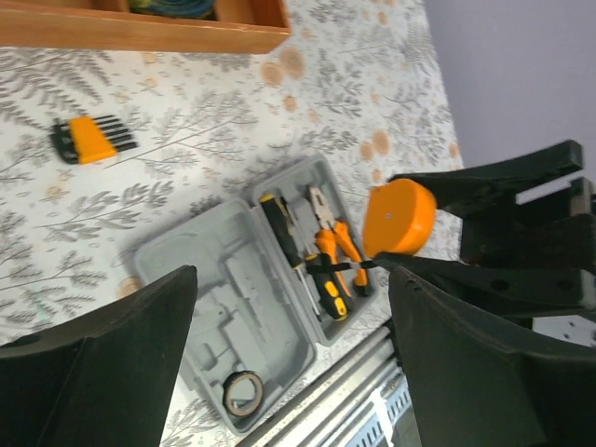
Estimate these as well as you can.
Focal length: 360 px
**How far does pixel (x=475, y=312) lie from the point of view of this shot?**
0.10 meters

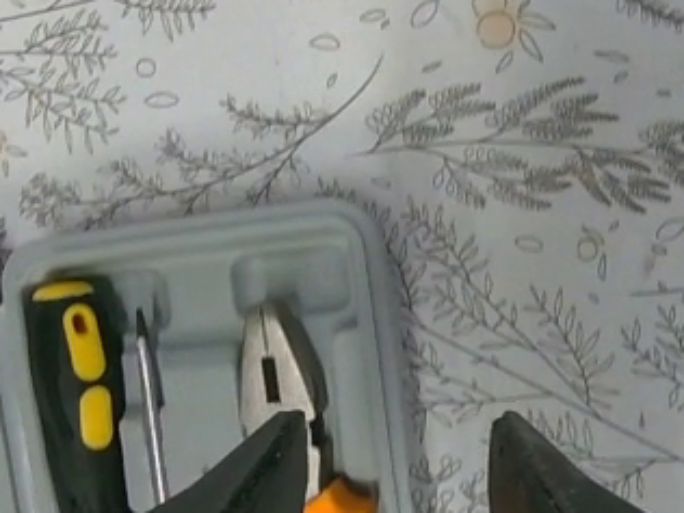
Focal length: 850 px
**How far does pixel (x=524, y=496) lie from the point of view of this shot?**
0.10 meters

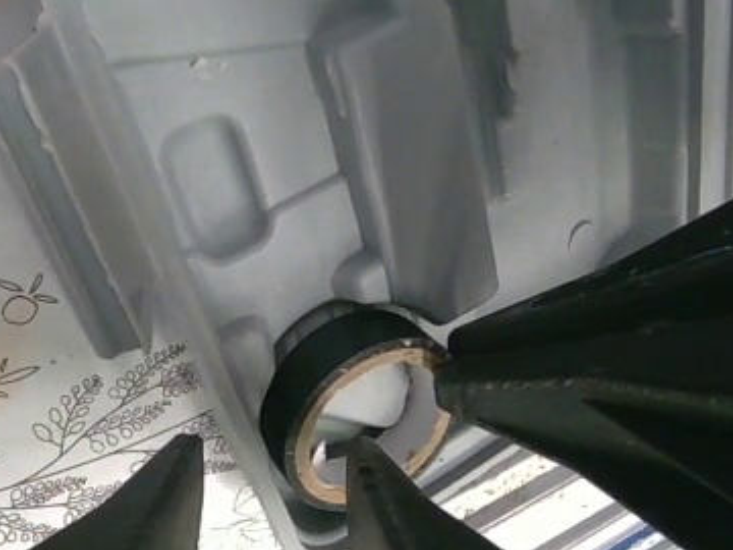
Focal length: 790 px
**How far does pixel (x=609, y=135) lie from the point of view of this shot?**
0.19 meters

